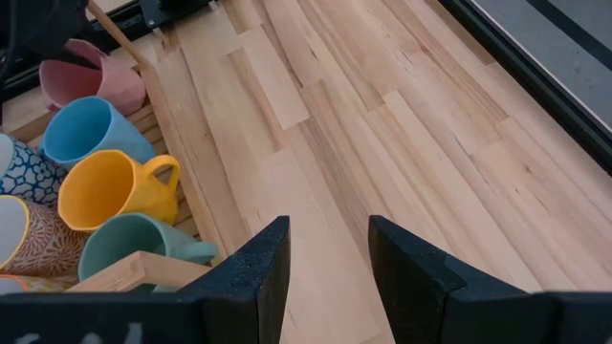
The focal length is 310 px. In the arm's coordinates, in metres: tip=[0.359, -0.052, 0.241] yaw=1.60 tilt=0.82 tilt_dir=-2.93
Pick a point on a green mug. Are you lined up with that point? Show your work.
Green mug: pixel (132, 233)
Where the gripper would land if lowered vertically: (359, 290)
Gap right in the image ≈ -0.220 m
Gap up in the image ≈ 0.048 m
Image right, in the arm's axes = (cos(yaw), sin(yaw)) = (cos(1.60), sin(1.60)) = (-0.029, 1.000)
Image up, in the arm's axes = (-sin(yaw), cos(yaw)) = (-1.000, -0.029)
Move = gap right × image right + gap up × image up = -0.220 × (-0.029, 1.000) + 0.048 × (-1.000, -0.029) = (-0.042, -0.221) m
New position = tip + move = (0.359, -0.052) + (-0.042, -0.221) = (0.317, -0.273) m
Distance to move = √((-0.042)² + (-0.221)²) = 0.225 m
Lined up (within 0.02 m)? 0.225 ≥ 0.02, so no
